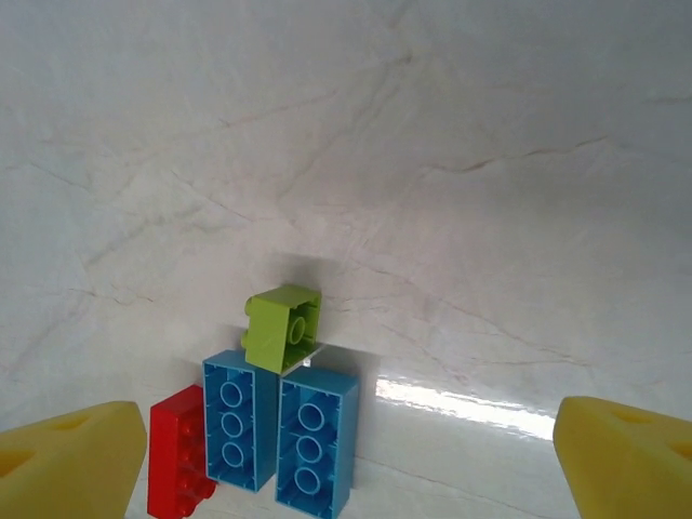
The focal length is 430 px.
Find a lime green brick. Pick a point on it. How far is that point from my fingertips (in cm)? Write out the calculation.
Where the fingertips would meet: pixel (347, 421), depth: about 9.3 cm
Lime green brick: pixel (279, 337), depth: about 18.2 cm
Ahead = object depth - fingertip depth = 18.2 - 9.3 = 8.9 cm
Right of the fingertips: about -2.8 cm
Down from the fingertips: about -0.2 cm
Straight-line distance = sqrt(ahead^2 + right^2 + down^2) = sqrt(8.9^2 + (-2.8)^2 + (-0.2)^2) = 9.3 cm
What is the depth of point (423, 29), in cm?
17.4
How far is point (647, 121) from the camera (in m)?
0.148
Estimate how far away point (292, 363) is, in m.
0.193
